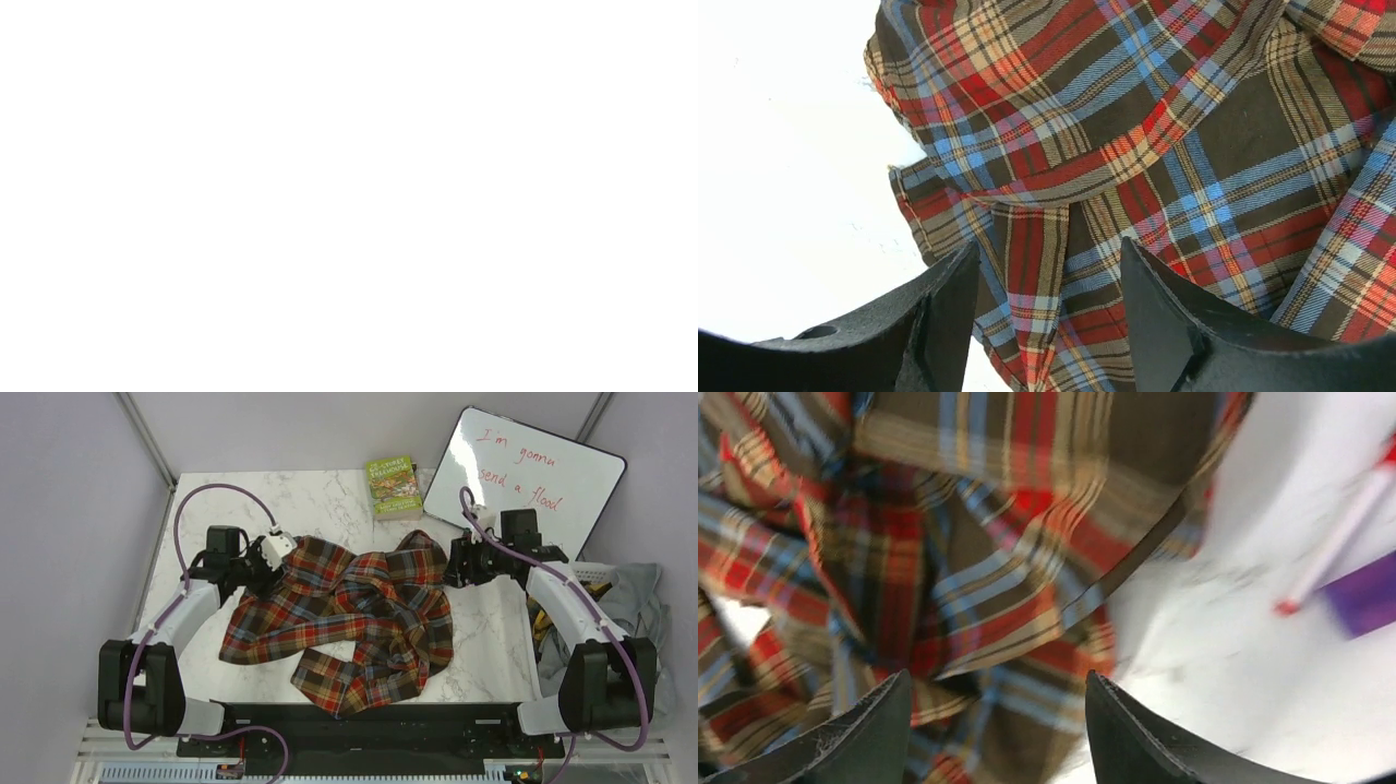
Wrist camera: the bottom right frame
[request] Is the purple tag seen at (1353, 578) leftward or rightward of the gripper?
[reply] Right.
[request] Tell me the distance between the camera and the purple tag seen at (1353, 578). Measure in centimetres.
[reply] 20.5 cm.
